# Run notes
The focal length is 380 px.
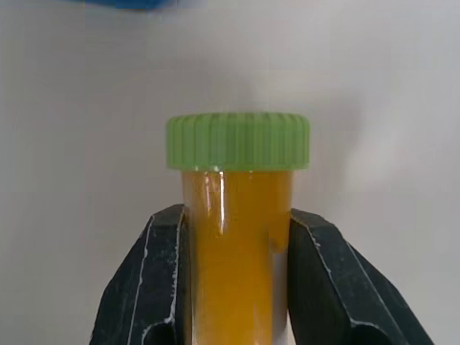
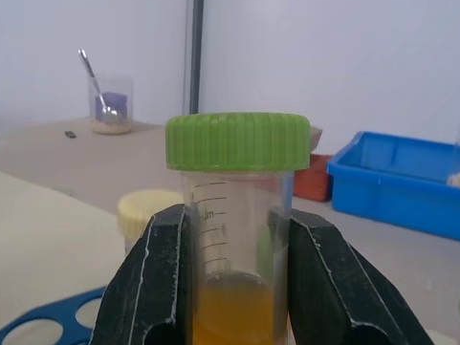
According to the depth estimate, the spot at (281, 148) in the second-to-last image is eight centimetres from the camera.
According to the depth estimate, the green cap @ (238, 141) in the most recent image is seven centimetres from the camera.
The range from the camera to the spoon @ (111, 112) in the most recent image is seventy-four centimetres.
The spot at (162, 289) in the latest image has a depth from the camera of six centimetres.
